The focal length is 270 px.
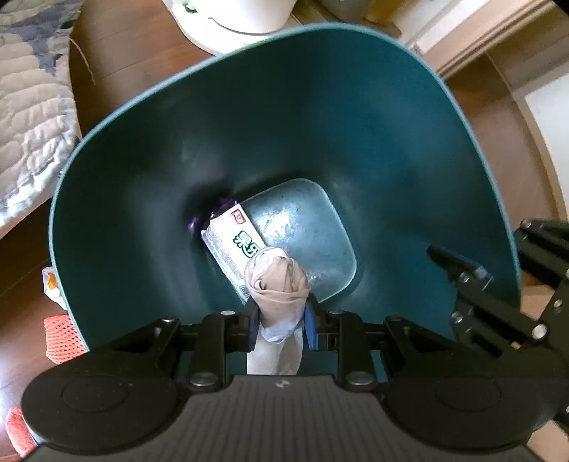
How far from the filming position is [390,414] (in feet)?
0.15

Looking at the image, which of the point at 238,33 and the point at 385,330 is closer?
the point at 385,330

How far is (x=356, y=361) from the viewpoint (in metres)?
0.07

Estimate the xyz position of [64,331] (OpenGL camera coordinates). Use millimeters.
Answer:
(-315, -132, -273)

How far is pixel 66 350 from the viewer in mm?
274

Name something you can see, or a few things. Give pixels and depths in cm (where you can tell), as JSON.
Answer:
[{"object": "orange net", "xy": [62, 336]}, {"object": "quilt", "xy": [28, 107]}, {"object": "crumpled beige tissue wad", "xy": [277, 281], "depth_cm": 12.2}, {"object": "small wrapper", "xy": [50, 284]}, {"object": "dark teal trash bin", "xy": [356, 117]}, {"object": "white cookie wrapper", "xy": [231, 242]}]

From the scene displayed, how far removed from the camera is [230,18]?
0.38 m

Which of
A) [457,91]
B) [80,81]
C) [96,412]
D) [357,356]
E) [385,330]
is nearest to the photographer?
[96,412]

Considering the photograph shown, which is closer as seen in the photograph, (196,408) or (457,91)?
(196,408)

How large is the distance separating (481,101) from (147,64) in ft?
3.40

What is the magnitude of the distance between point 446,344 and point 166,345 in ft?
0.29

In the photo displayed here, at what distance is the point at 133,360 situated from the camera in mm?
61

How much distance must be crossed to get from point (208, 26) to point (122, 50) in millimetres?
175

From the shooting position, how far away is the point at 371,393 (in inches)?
2.20

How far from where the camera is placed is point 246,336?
9.7 cm

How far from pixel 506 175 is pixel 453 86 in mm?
365

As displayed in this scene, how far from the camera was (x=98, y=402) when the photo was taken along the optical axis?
0.04 meters

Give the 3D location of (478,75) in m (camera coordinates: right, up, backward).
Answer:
(0.781, 0.662, -0.724)
